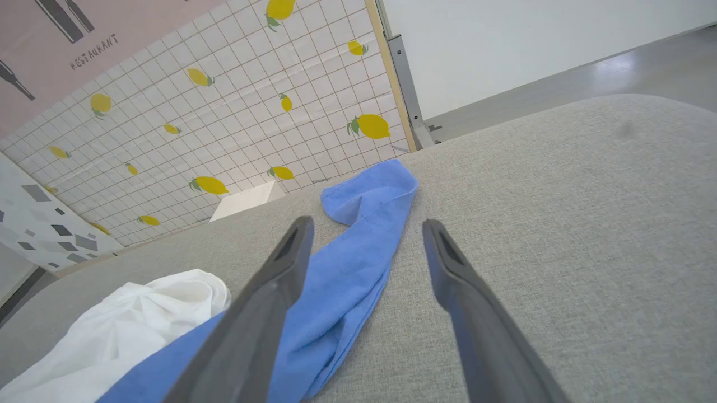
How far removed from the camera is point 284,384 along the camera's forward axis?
0.166 metres

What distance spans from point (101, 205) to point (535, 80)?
160.1 cm

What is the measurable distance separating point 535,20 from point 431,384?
1.017 meters

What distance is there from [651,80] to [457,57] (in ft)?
1.983

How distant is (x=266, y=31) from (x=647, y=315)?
789mm

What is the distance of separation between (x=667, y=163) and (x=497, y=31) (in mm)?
777

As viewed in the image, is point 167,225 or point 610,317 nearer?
point 610,317

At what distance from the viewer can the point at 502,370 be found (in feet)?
0.185

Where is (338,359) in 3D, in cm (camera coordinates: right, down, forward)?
(-1.3, 10.2, 17.5)

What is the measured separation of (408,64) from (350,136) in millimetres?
292

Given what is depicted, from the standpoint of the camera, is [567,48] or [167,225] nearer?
[567,48]

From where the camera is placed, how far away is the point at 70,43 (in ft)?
2.154

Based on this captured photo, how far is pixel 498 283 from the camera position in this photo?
0.183 metres

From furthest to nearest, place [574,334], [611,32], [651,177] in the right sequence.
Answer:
[611,32], [651,177], [574,334]

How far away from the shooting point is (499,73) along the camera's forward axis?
88.4cm

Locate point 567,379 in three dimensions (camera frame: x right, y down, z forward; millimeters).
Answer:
(105, 90, 134)

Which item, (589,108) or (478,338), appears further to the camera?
(589,108)

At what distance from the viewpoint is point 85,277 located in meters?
0.439

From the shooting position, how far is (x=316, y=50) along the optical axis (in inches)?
26.76

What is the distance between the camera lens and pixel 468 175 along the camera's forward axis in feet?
0.914

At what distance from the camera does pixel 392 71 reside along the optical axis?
27.89 inches

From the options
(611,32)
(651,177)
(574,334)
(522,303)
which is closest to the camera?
(574,334)

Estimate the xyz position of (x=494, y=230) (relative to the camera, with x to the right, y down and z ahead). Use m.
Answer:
(0.107, 0.024, 0.215)
